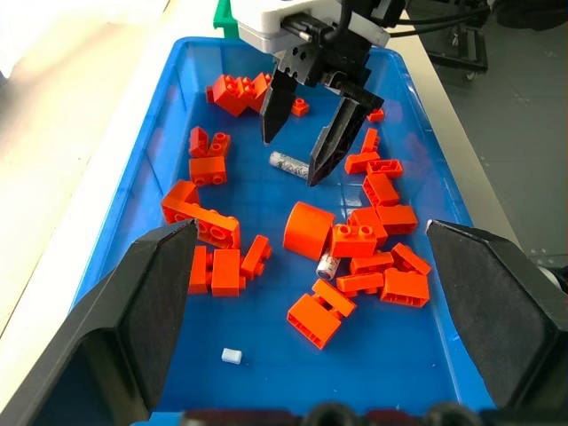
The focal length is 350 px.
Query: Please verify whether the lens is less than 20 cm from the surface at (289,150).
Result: no
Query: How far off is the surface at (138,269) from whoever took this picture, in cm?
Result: approximately 6.9 cm
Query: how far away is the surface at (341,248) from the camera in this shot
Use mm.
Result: approximately 232 mm
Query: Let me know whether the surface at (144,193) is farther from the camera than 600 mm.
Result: no
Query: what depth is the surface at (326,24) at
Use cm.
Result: approximately 19.2 cm
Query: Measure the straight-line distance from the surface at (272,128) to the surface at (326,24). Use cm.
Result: approximately 10.9 cm
